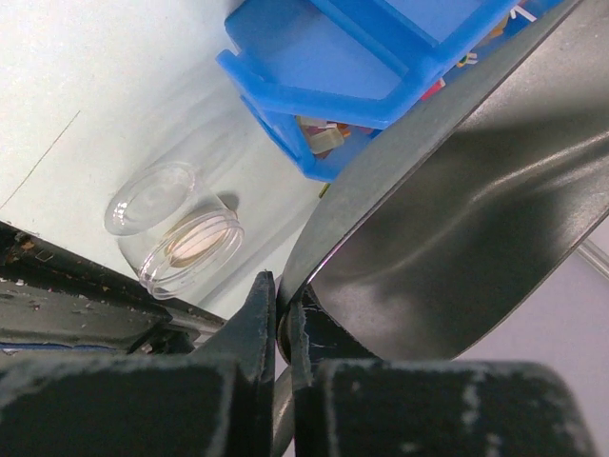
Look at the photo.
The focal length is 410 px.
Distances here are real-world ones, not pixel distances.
Between the spot at pixel (352, 346) and the spot at pixel (407, 309), the distance is 8.7 cm.
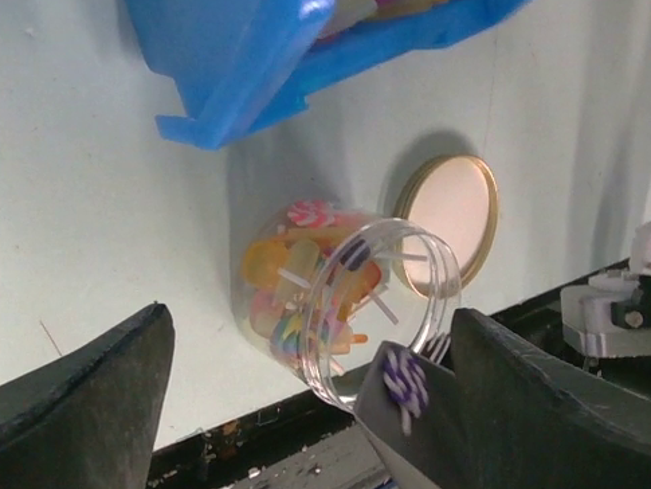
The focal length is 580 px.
Between the spot at pixel (458, 226) and the spot at pixel (577, 254), the distance is 17.5 cm.
